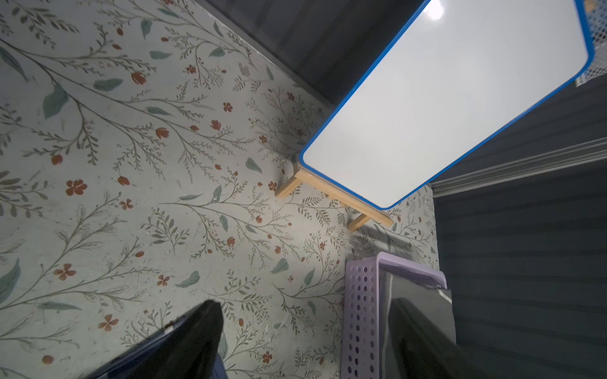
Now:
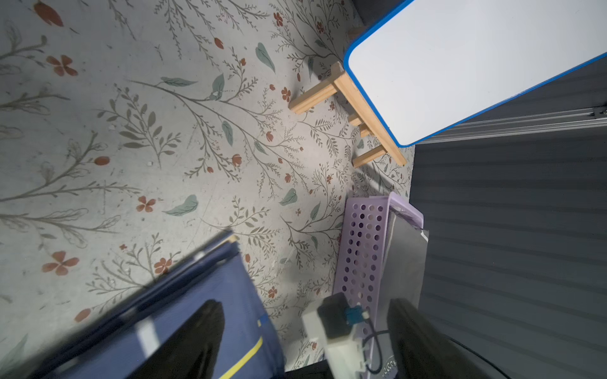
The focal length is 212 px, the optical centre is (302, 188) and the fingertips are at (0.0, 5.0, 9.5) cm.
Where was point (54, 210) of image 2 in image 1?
[110, 287]
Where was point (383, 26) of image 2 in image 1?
[322, 132]
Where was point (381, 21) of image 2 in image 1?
[320, 129]
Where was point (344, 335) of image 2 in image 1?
out of view
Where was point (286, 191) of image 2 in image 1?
[276, 261]
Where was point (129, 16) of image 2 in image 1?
[163, 169]
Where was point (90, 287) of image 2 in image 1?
[122, 341]
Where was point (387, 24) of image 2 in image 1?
[325, 130]
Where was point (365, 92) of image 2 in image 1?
[326, 176]
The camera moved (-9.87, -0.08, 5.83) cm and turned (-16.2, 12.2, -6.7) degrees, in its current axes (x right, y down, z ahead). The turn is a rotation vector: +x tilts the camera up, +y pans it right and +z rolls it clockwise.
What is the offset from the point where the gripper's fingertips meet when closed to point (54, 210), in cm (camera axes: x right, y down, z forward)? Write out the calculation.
Match in image 1: (110, 287)
Lens distortion: small
With the camera's turn undone = (110, 287) rotated by (16.2, -12.2, 6.7) degrees = (21, 208)
Shift in x = 21 - 54 = -33 px
Pixels from centre = 21 - 302 = -281 px
Depth = (focal length * move right - pixels from centre * move ahead) / shift = (212 * (-9.87) - (-281) * 5.83) / (-33) = (-2092.44 - (-1638.23)) / (-33) = -454.21 / (-33) = 13.8 cm
Right of the camera = (x - centre x) * depth / focal length = (54 - 302) * 13.8 / 212 = -16.1 cm
Down from the camera = (y - centre y) * depth / focal length = (210 - 188) * 13.8 / 212 = 1.4 cm
From the fingertips = (right, down, depth) - fingertips = (-16.1, 1.4, 13.8) - (0.0, 5.0, 9.5) = (-16.1, -3.6, 4.3) cm
Would closing now pinch that exact spot? no
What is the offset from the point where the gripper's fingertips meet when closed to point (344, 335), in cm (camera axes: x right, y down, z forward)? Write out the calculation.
Match in image 1: out of view, so can't triangulate
Depth ~ 21.2 cm
Right of the camera ~ 4.2 cm
Down from the camera ~ 13.8 cm
From the fingertips = (right, down, depth) - fingertips = (4.2, 13.8, 21.2) - (0.0, 5.0, 9.5) = (4.2, 8.8, 11.7) cm
Would closing now pinch that exact spot? no
